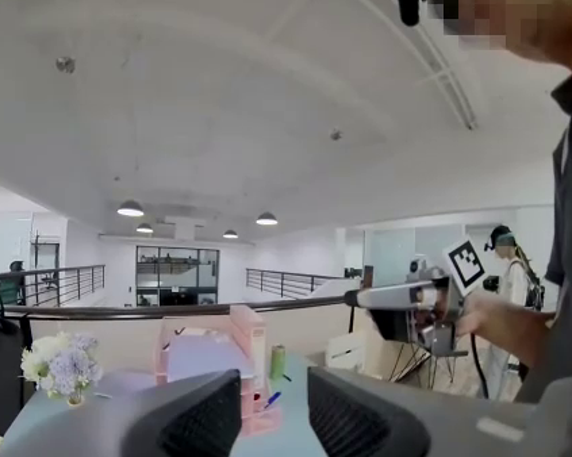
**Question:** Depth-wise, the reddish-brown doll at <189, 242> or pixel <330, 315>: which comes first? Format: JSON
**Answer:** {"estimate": null}

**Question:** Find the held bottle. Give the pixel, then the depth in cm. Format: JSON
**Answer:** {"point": null, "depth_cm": null}

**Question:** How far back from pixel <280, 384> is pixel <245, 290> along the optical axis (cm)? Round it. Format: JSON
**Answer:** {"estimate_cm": 661}

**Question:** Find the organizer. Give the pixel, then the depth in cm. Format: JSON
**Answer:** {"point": [244, 333], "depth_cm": 53}

